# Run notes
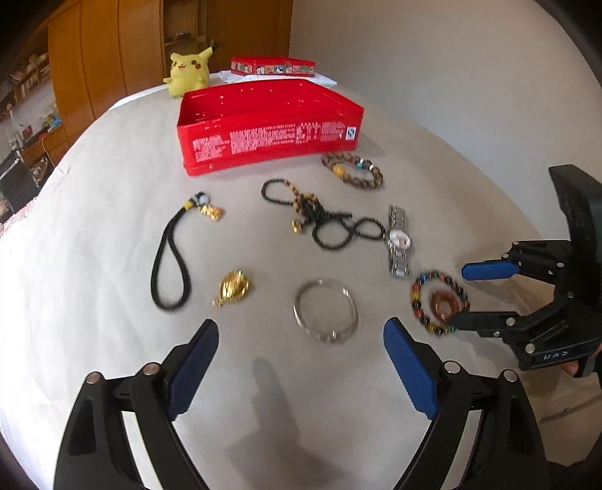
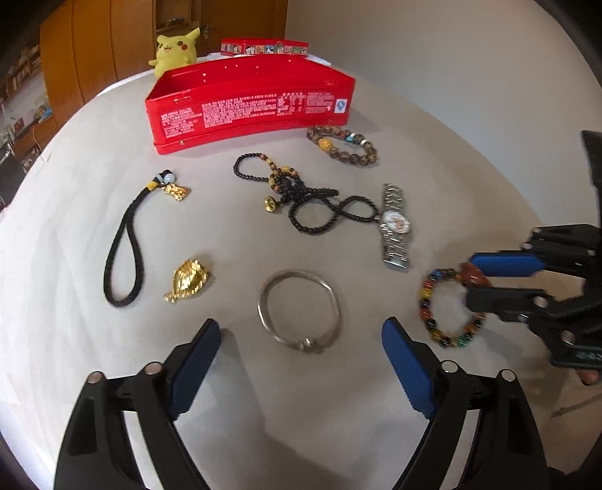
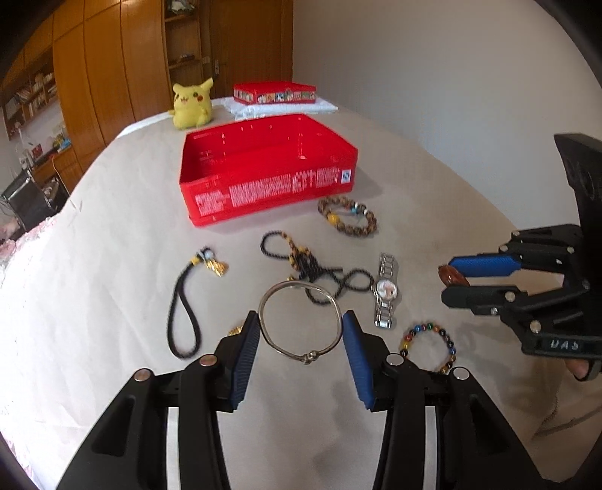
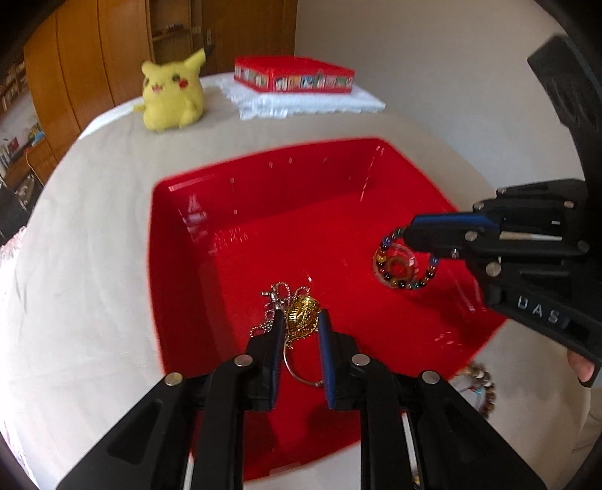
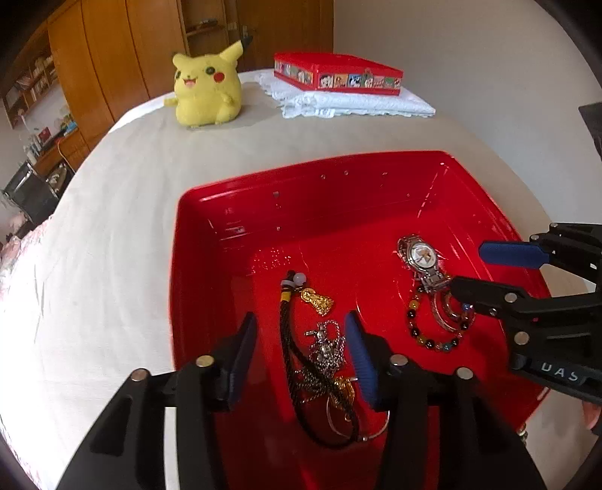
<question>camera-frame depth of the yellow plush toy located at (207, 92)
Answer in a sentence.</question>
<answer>The estimated depth of the yellow plush toy located at (207, 92) from the camera is 11 inches.</answer>
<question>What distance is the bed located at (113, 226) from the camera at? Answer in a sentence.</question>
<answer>Along the camera's viewing axis, the bed located at (113, 226) is 9 inches out.</answer>
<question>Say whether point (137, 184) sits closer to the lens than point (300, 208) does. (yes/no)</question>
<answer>No.</answer>
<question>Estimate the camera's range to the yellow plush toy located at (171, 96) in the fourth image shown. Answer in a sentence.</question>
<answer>The camera is separated from the yellow plush toy located at (171, 96) in the fourth image shown by 11 inches.</answer>
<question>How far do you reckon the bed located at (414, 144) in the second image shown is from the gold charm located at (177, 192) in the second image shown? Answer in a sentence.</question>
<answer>Between the bed located at (414, 144) in the second image shown and the gold charm located at (177, 192) in the second image shown, the distance is 12 inches.</answer>
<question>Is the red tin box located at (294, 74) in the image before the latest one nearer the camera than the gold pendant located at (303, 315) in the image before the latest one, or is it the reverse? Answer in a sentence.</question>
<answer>Between the gold pendant located at (303, 315) in the image before the latest one and the red tin box located at (294, 74) in the image before the latest one, the nearer to the camera turns out to be the gold pendant.</answer>
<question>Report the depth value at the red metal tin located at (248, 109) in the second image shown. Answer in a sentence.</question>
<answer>In camera coordinates, the red metal tin located at (248, 109) in the second image shown has a depth of 8 inches.</answer>
